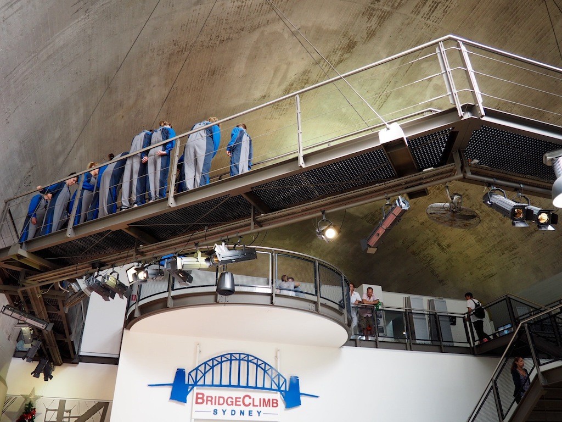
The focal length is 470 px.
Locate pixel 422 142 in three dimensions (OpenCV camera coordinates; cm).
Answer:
(180, -87, 604)

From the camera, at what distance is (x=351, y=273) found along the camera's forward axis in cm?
1688

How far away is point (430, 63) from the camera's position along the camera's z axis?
39.1 ft

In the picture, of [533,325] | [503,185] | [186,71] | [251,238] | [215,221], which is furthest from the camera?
[251,238]

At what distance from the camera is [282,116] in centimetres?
1265

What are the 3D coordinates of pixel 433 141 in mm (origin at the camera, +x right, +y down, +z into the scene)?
(1937, -880, 6000)

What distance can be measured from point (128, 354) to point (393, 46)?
9.19 m

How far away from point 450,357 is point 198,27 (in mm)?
9624

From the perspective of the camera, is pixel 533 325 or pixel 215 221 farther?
pixel 533 325

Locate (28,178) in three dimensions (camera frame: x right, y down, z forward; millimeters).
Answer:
(-5211, -663, 9781)

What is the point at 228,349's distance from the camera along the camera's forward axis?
1023 cm

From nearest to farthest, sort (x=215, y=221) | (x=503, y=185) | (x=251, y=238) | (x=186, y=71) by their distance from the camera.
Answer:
(x=503, y=185) → (x=215, y=221) → (x=186, y=71) → (x=251, y=238)

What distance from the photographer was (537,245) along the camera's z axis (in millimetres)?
14211

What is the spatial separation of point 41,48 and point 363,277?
1228cm

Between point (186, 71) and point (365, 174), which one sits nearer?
point (365, 174)

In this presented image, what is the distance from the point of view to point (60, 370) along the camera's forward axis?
12.1 metres

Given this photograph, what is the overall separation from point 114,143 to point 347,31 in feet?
20.2

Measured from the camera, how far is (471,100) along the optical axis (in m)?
12.5

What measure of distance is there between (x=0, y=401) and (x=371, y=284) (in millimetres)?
11253

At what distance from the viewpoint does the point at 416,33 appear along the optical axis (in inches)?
441

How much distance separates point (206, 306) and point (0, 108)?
4.96 m

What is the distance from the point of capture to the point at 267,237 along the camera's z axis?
1672 cm

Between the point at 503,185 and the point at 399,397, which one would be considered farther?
the point at 399,397
